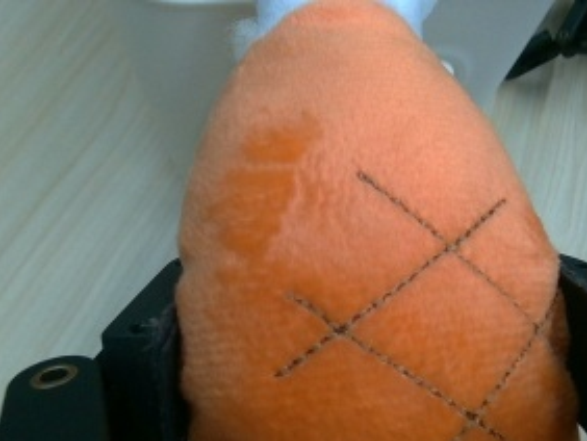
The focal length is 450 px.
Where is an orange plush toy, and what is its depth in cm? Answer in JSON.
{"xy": [375, 381], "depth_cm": 6.3}
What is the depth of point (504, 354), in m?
0.067
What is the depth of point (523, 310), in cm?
7.0
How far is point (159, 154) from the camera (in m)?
0.277
